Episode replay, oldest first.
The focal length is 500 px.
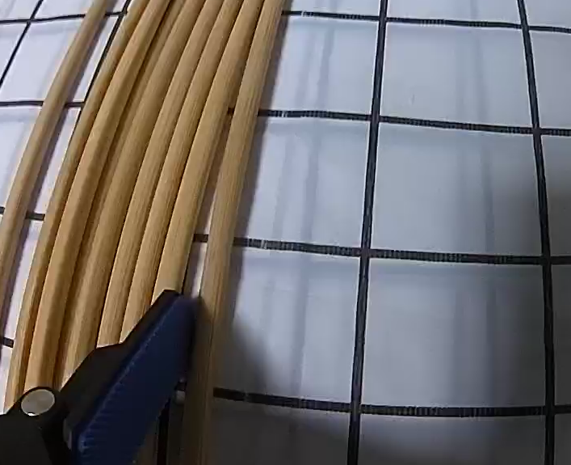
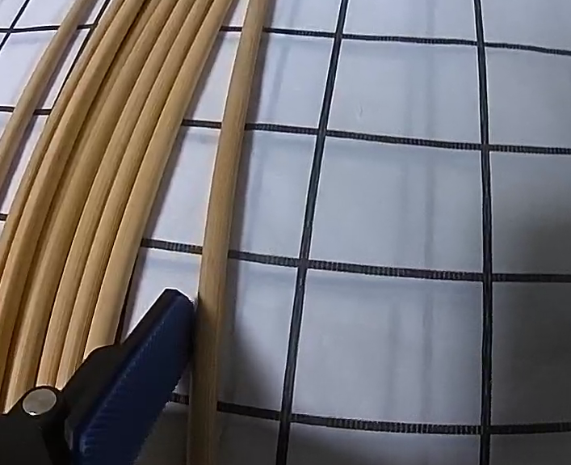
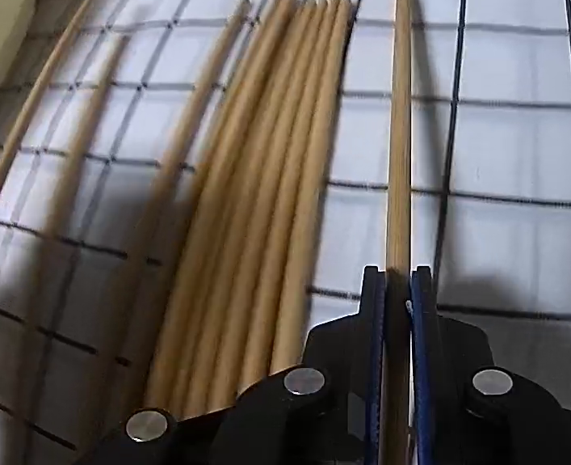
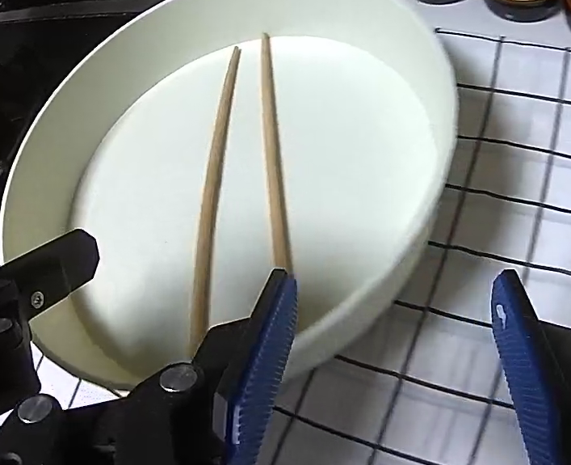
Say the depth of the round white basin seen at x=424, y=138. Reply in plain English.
I'd estimate 27.7 cm.
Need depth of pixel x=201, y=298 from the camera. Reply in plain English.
About 27.6 cm.
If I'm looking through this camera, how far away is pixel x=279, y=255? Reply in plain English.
About 27.1 cm.
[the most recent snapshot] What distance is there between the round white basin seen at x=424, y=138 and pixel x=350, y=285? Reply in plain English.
Around 9.8 cm.
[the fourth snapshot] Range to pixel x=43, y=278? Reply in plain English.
It's about 14.4 cm away.
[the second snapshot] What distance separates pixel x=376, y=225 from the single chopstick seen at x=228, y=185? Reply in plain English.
They're about 4.1 cm apart.
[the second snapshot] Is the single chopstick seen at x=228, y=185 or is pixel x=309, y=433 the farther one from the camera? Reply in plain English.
The single chopstick seen at x=228, y=185 is more distant.
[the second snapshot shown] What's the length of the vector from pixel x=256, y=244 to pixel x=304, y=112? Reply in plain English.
My estimate is 4.3 cm.
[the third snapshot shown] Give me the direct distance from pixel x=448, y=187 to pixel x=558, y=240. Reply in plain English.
roughly 4.1 cm
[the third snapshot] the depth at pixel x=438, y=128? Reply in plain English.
Its depth is about 16.9 cm.
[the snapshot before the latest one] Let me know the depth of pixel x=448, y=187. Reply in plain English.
I'd estimate 16.0 cm.
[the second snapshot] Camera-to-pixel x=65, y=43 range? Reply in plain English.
16.7 cm.
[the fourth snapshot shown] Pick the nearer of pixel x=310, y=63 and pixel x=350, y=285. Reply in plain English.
Going with pixel x=350, y=285.
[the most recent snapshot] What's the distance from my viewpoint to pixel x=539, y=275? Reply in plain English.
I'd say 24.1 cm.
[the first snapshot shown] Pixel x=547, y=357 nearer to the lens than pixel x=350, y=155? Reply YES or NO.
YES
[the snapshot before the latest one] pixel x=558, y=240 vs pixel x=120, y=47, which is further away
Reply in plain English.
Pixel x=120, y=47.
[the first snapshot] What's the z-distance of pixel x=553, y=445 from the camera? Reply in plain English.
Depth: 10.0 cm.
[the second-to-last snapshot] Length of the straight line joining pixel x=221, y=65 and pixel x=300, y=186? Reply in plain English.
Roughly 7.5 cm in a straight line.
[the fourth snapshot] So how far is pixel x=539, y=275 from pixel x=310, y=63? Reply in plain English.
I'd say 21.1 cm.
